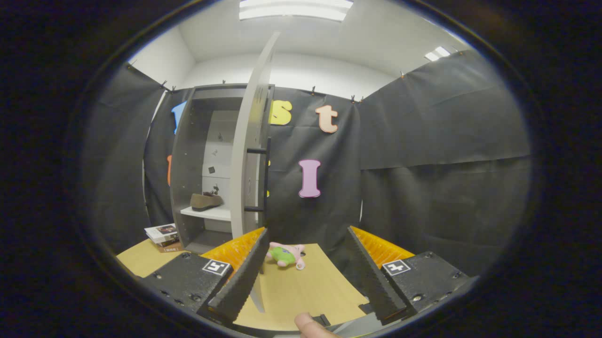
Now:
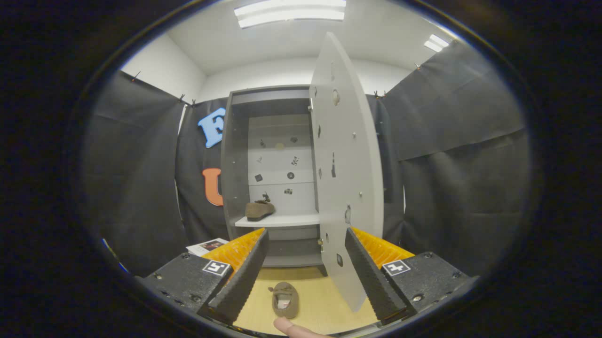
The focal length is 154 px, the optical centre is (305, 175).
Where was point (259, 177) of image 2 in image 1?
[212, 169]
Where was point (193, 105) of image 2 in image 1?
[172, 92]
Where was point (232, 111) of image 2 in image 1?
[191, 105]
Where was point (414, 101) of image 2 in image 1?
[389, 110]
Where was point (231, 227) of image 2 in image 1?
[176, 214]
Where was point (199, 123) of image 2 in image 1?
[173, 109]
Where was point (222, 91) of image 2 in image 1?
[203, 79]
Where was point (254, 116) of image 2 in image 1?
[218, 109]
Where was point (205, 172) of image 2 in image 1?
[169, 157]
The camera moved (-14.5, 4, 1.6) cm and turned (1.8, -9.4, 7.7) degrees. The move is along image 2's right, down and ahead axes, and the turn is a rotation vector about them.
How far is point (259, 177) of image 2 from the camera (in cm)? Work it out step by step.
Same point in image 1: (212, 169)
Lens distortion: too large to triangulate
Estimated depth ~ 79.2 cm
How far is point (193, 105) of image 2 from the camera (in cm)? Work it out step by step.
Same point in image 1: (172, 92)
Lens distortion: too large to triangulate
Estimated depth ~ 102.8 cm
